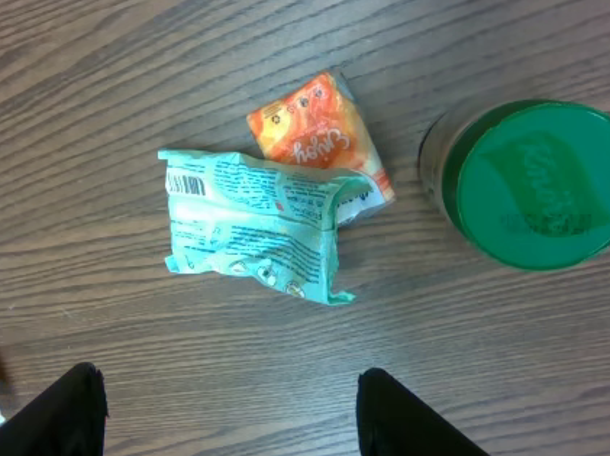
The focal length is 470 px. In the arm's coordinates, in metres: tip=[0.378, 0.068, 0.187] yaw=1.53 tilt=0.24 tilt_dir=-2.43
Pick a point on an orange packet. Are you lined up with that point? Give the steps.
Orange packet: at (312, 132)
Where the gripper would land: (292, 213)
Gap right in the image ≈ 0.008 m
Gap up in the image ≈ 0.039 m
Image right, in the arm's axes = (cos(yaw), sin(yaw)) = (cos(1.53), sin(1.53)) = (0.041, 0.999)
Image up, in the arm's axes = (-sin(yaw), cos(yaw)) = (-0.999, 0.041)
Move = gap right * image right + gap up * image up = 0.008 * (0.041, 0.999) + 0.039 * (-0.999, 0.041) = (-0.039, 0.010) m
Goal = tip + move = (0.378, 0.068) + (-0.039, 0.010) = (0.339, 0.078) m
Distance to move = sqrt((-0.039)^2 + 0.010^2) = 0.040 m
Lined up (within 0.02 m)? 0.040 >= 0.02, so no
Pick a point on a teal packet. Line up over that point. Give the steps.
Teal packet: at (254, 223)
Where the gripper would land: (292, 213)
Gap right in the image ≈ -0.020 m
Gap up in the image ≈ -0.009 m
Image right, in the arm's axes = (cos(yaw), sin(yaw)) = (cos(1.53), sin(1.53)) = (0.041, 0.999)
Image up, in the arm's axes = (-sin(yaw), cos(yaw)) = (-0.999, 0.041)
Move = gap right * image right + gap up * image up = -0.020 * (0.041, 0.999) + (-0.009) * (-0.999, 0.041) = (0.008, -0.020) m
Goal = tip + move = (0.378, 0.068) + (0.008, -0.020) = (0.386, 0.048) m
Distance to move = sqrt(0.008^2 + (-0.020)^2) = 0.022 m
Lined up before moving (within 0.02 m)? 0.022 >= 0.02, so no
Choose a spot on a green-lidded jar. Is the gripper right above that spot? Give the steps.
Green-lidded jar: at (533, 181)
Where the gripper would land: (292, 213)
Gap right in the image ≈ 0.094 m
Gap up in the image ≈ 0.027 m
Image right, in the arm's axes = (cos(yaw), sin(yaw)) = (cos(1.53), sin(1.53)) = (0.041, 0.999)
Image up, in the arm's axes = (-sin(yaw), cos(yaw)) = (-0.999, 0.041)
Move = gap right * image right + gap up * image up = 0.094 * (0.041, 0.999) + 0.027 * (-0.999, 0.041) = (-0.023, 0.095) m
Goal = tip + move = (0.378, 0.068) + (-0.023, 0.095) = (0.355, 0.163) m
Distance to move = sqrt((-0.023)^2 + 0.095^2) = 0.098 m
Lined up (within 0.02 m)? 0.098 >= 0.02, so no
